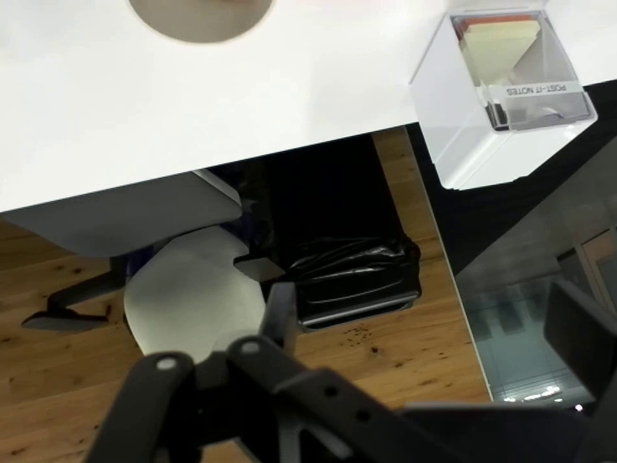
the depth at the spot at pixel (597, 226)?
around 3.567 meters
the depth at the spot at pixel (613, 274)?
around 3.656 meters
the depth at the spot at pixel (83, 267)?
around 2.257 meters
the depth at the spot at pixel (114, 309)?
around 2.116 meters
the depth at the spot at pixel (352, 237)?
around 1.737 meters
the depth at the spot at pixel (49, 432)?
around 2.020 meters
